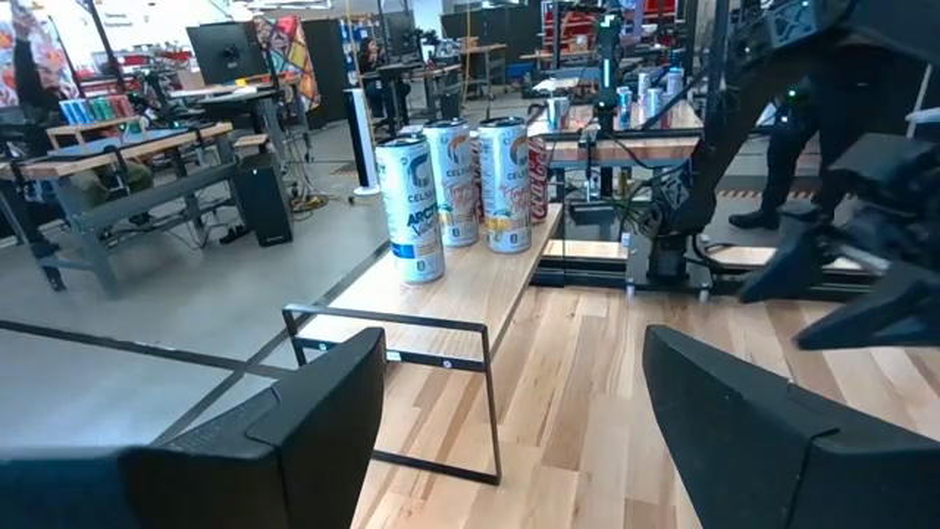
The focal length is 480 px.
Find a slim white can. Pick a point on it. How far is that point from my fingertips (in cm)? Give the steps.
Where the fingertips would meet: at (517, 352), depth ≈ 11.0 cm
Slim white can: at (448, 131), depth ≈ 54.5 cm
Forward = object depth − fingertip depth = 54.5 − 11.0 = 43.5 cm
Right of the fingertips ≈ -3.8 cm
Down from the fingertips ≈ -17.7 cm
Straight-line distance = √(forward² + right² + down²) = √(43.5² + (-3.8)² + (-17.7)²) = 47.1 cm
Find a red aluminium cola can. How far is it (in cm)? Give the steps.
Location: (536, 144)
Edge pixels: (537, 138), (540, 220)
Apparent span = √((540 − 537)² + (220 − 138)²) = 82 px
Actual span ≈ 11.5 cm
Depth = focal length × actual span ÷ apparent span = 480 × 11.5 ÷ 82 = 67.3 cm
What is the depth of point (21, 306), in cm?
298.0
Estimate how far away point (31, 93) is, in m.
2.888
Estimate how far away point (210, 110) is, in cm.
371.6
